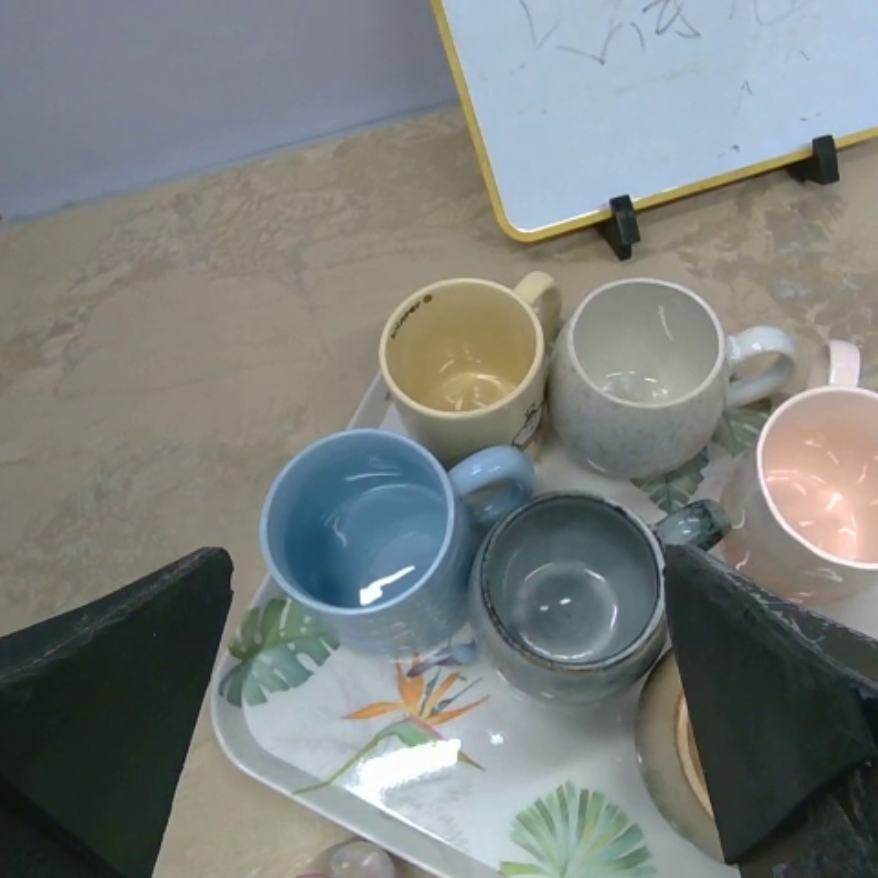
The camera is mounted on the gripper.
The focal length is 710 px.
**Question:** Is a 100 mm forward movement of the gripper going to undershoot the light blue cup at pixel (372, 529) with the fingertips?
**Answer:** Yep

**Question:** For a robot that picked up the grey-blue cup at pixel (567, 575), which way would it carry it to reach the light blue cup at pixel (372, 529), left or right in the frame?
**Answer:** left

**Question:** In the picture, does the path from the grey-blue cup at pixel (567, 575) to the yellow cup at pixel (461, 355) go down or up?
**Answer:** up

**Question:** In the photo, compared with the light blue cup at pixel (372, 529), is the yellow cup at pixel (461, 355) down or up?
**Answer:** up

